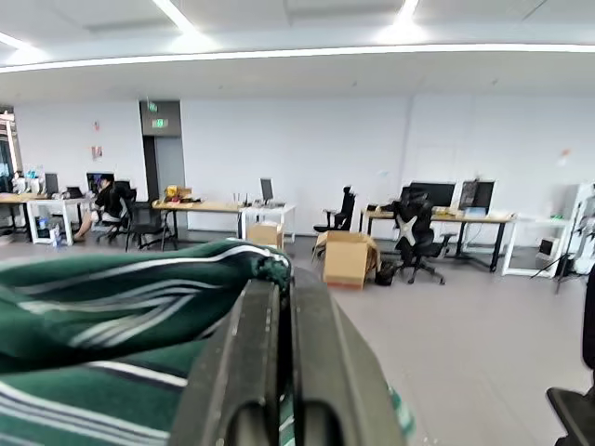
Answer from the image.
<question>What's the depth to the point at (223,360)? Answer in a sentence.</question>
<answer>The point at (223,360) sits about 6.2cm away.</answer>
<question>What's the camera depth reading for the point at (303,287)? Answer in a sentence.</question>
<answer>I'd say 7.8cm.</answer>
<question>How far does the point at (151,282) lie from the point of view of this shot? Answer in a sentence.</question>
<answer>The point at (151,282) sits about 9.8cm away.</answer>
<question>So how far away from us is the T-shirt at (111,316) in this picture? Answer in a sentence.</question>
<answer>The T-shirt at (111,316) sits about 9.9cm away.</answer>
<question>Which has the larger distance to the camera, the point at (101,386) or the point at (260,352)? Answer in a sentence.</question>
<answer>The point at (101,386) is deeper.</answer>
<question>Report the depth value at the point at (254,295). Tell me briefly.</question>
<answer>Depth: 7.6cm.</answer>
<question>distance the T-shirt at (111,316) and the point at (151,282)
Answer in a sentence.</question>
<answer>My estimate is 1.9cm.</answer>
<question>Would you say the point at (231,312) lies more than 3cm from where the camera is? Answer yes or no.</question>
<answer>Yes.</answer>
